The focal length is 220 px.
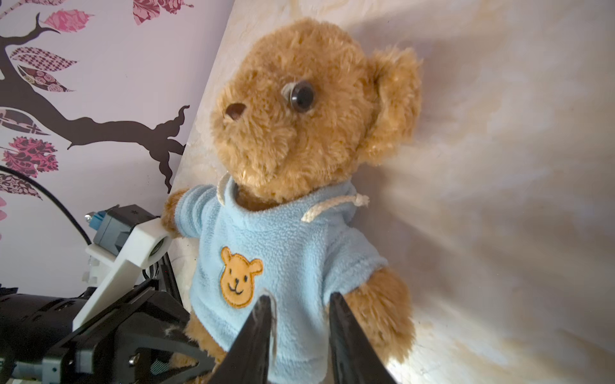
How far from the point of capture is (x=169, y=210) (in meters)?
0.196

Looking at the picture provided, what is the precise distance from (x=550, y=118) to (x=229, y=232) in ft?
0.652

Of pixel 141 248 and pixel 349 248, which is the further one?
pixel 141 248

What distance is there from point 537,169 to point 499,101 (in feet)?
0.144

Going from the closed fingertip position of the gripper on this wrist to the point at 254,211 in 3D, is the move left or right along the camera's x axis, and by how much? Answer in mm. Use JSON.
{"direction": "left", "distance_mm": 29}

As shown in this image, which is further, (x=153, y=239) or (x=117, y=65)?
(x=117, y=65)

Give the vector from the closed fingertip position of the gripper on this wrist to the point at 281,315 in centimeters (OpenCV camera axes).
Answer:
(-0.9, 2.3, 3.1)

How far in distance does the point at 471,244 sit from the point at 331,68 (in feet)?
0.425

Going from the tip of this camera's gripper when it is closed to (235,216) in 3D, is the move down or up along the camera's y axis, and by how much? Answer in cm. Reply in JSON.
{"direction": "up", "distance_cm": 2.9}

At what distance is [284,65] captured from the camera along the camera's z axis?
0.432ft

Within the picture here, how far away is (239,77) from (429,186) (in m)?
0.144

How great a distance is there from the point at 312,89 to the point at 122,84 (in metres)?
0.618

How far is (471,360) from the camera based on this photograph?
11.8 centimetres

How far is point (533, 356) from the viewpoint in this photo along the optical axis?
0.104 meters

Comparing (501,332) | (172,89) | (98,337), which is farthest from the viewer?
(172,89)

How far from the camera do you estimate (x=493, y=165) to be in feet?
0.421

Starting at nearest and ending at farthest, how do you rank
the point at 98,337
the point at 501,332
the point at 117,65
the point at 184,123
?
the point at 501,332, the point at 98,337, the point at 117,65, the point at 184,123

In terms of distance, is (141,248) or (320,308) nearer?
(320,308)

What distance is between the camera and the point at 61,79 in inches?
18.32

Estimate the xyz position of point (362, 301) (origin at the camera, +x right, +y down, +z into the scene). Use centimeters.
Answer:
(3.5, 6.2, 11.9)

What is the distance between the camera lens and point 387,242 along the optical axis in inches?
6.37

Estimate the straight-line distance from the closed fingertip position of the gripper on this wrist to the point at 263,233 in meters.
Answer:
0.053

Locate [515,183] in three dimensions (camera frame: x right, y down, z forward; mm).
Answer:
(122, 1, 120)

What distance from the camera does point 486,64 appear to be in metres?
0.141

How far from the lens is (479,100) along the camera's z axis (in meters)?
0.140

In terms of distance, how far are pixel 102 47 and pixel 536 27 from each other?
0.717 m

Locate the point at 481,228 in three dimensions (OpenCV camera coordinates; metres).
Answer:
(0.108, 0.026, 0.126)
